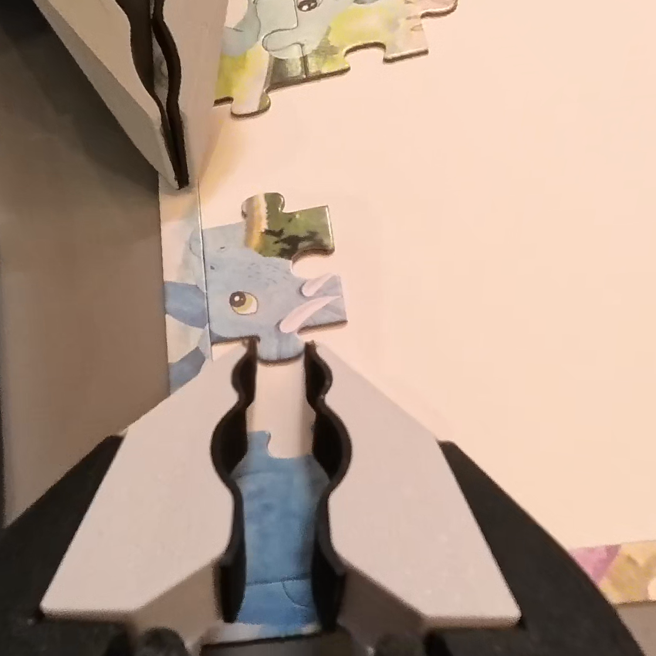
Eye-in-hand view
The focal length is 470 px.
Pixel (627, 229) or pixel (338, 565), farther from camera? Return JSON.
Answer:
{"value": "pixel (627, 229)"}
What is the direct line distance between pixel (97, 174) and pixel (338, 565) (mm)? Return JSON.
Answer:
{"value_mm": 183}
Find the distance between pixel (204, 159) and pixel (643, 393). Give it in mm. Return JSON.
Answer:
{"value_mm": 170}
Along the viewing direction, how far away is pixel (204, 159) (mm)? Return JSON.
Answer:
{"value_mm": 190}
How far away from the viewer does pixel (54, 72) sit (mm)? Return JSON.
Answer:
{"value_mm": 213}
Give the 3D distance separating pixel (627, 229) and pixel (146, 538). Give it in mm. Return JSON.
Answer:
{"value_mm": 172}
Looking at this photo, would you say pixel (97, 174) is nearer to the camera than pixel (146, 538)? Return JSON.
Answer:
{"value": false}
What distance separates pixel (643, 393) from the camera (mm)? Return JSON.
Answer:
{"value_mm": 148}
